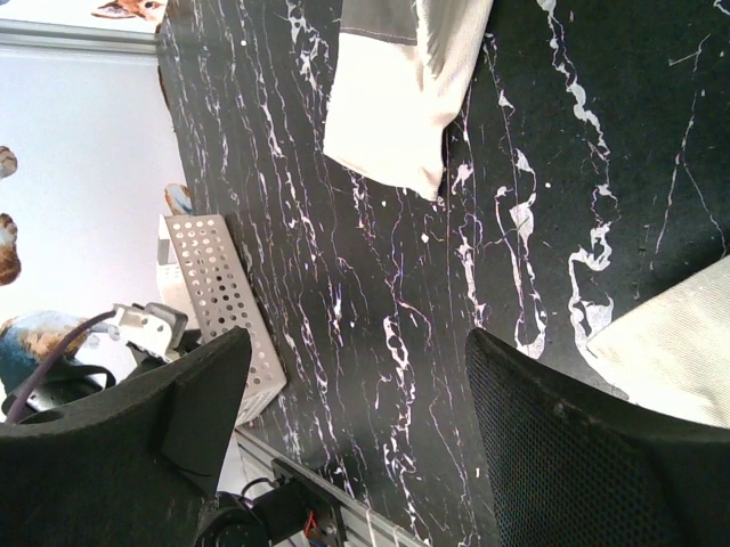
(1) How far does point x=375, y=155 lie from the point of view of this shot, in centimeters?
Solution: From where the picture was taken, point x=375, y=155 is about 30.5cm away.
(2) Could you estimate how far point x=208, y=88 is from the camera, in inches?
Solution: In this image, the depth of point x=208, y=88 is roughly 23.8in.
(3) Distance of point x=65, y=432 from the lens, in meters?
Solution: Point x=65, y=432 has a depth from the camera of 0.060m.
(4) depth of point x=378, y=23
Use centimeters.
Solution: From the viewpoint of this photo, point x=378, y=23 is 28.2cm away.
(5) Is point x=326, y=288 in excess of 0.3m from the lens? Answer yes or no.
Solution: Yes.
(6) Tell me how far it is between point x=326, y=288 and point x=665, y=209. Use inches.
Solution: The actual distance between point x=326, y=288 and point x=665, y=209 is close to 12.0in.
